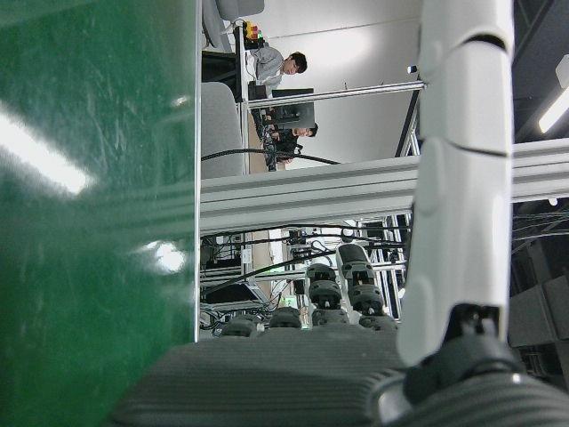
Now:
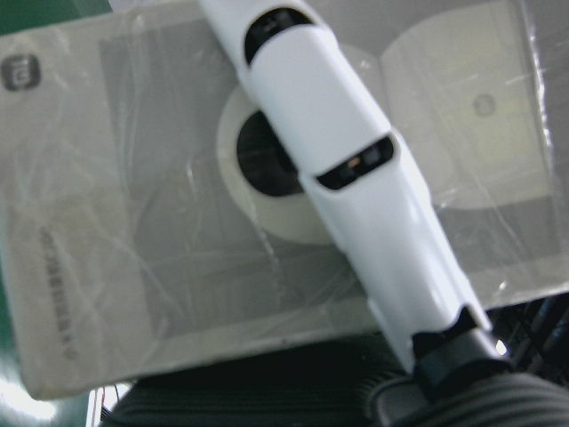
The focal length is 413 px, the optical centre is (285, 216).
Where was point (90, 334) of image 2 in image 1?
out of view
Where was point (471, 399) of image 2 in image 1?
on the gripper
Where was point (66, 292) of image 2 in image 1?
out of view
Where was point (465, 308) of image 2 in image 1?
moved
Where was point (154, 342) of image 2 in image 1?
out of view
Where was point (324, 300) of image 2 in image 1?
out of view
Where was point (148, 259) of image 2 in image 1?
out of view
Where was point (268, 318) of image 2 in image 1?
out of view
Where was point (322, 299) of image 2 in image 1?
out of view
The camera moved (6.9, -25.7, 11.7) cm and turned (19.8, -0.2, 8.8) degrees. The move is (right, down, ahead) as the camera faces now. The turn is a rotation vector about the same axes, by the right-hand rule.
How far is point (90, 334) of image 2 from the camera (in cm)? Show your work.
Same point in image 1: out of view, so can't triangulate
Estimated depth ≈ 18.2 cm
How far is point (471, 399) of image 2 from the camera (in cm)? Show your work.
Same point in image 1: it moves with the camera, so can't triangulate
Estimated depth ≈ 11.4 cm
